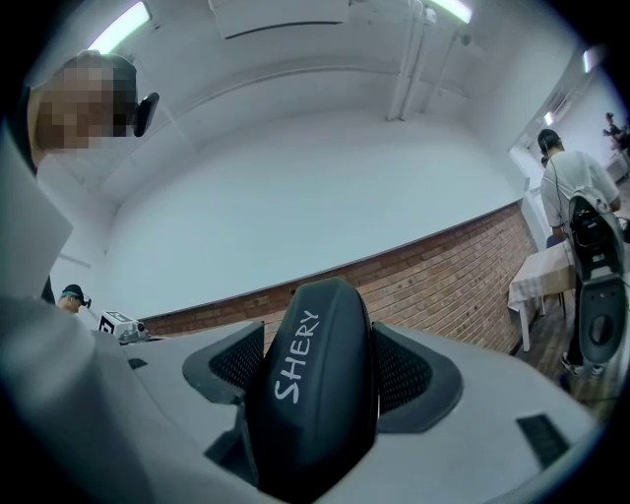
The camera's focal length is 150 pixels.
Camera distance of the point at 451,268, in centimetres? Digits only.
85.9
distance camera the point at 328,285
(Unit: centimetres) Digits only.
10.1
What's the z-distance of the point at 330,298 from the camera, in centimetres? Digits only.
9.1
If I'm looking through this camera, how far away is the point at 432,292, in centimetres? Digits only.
82.0
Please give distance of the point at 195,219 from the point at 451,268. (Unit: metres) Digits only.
1.923
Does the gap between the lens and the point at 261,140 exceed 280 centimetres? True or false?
False.
